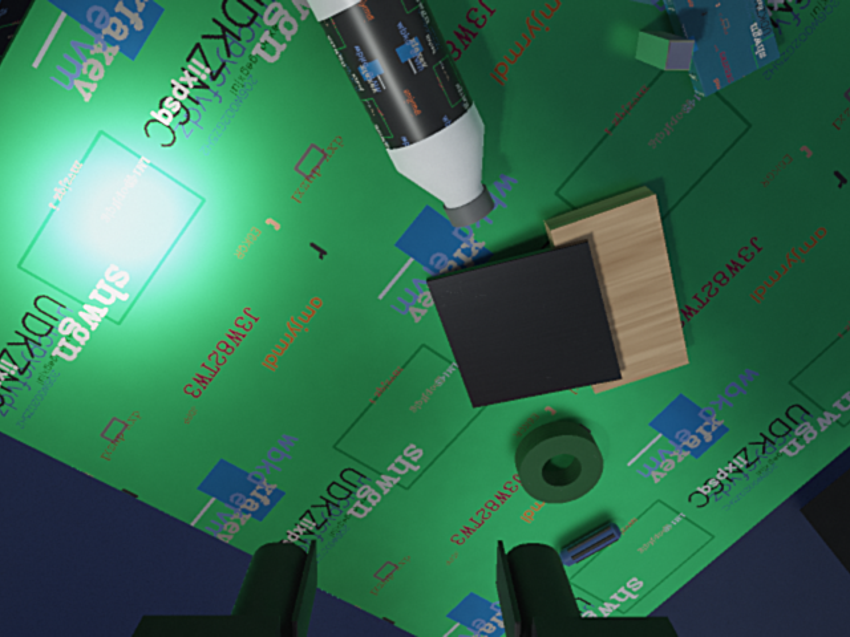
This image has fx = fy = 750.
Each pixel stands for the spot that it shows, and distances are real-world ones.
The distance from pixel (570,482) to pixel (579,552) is 81 mm.
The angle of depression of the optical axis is 63°.
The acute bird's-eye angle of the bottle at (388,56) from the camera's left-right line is 63°.
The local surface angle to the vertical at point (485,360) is 78°.
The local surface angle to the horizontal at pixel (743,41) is 0°.
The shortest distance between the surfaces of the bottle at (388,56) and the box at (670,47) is 104 mm.
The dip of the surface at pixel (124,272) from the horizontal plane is 0°.
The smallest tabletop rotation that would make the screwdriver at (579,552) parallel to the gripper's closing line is 36°.
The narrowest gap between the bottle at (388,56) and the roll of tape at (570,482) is 195 mm.
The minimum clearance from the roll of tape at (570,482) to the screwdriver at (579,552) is 52 mm.
